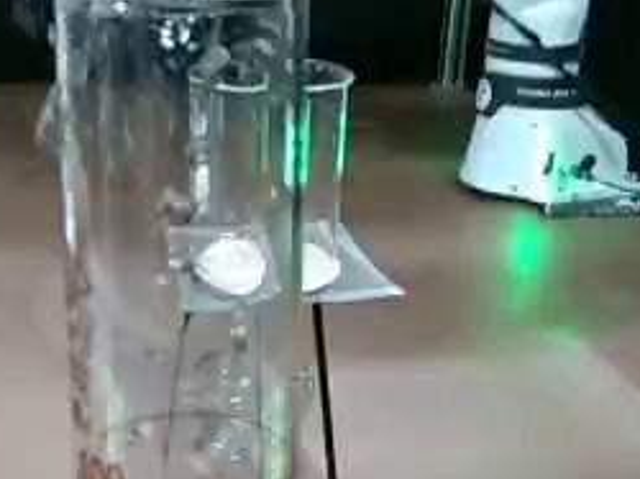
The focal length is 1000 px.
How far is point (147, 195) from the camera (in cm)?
11.5
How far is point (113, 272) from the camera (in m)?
0.118
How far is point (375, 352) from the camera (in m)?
0.795
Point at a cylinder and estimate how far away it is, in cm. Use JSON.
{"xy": [180, 83], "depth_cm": 11.2}
